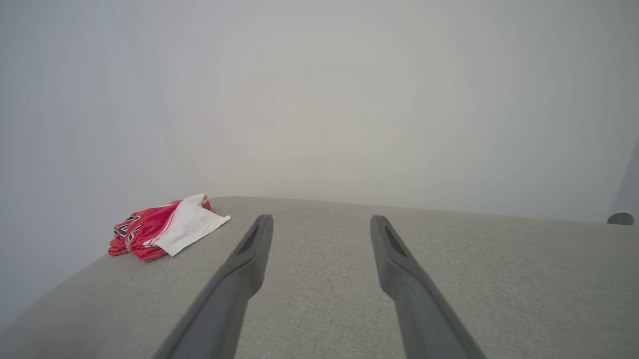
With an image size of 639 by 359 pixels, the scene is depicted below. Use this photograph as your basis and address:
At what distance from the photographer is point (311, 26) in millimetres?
549

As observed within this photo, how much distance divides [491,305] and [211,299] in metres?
0.277

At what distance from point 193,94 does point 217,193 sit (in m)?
0.340

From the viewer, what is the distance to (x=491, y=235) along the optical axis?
34.0 centimetres

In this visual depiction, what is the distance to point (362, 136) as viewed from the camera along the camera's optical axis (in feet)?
1.976

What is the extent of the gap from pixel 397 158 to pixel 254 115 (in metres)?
0.409

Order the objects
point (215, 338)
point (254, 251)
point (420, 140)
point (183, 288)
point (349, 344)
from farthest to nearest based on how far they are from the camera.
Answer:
1. point (420, 140)
2. point (183, 288)
3. point (349, 344)
4. point (254, 251)
5. point (215, 338)

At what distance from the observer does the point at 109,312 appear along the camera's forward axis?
1.100ft

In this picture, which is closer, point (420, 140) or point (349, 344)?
point (349, 344)

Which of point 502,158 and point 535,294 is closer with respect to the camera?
point 535,294

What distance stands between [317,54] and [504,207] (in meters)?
0.547

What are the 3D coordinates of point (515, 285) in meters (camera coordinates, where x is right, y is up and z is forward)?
(0.209, -0.113, 0.255)

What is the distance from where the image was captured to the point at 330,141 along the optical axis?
25.19 inches

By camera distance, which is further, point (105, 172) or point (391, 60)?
point (105, 172)

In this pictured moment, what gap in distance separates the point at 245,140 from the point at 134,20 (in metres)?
0.507

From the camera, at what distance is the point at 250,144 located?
74.6cm

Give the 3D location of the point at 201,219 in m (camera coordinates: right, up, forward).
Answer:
(-0.227, -0.078, 0.476)

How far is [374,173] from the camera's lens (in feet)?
2.058

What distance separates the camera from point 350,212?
1.512ft

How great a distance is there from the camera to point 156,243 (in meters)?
0.423

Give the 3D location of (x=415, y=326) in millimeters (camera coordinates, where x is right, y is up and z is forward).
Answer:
(27, -41, 67)

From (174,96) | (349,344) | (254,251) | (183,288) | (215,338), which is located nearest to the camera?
(215,338)

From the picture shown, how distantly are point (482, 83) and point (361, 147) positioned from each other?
277 mm
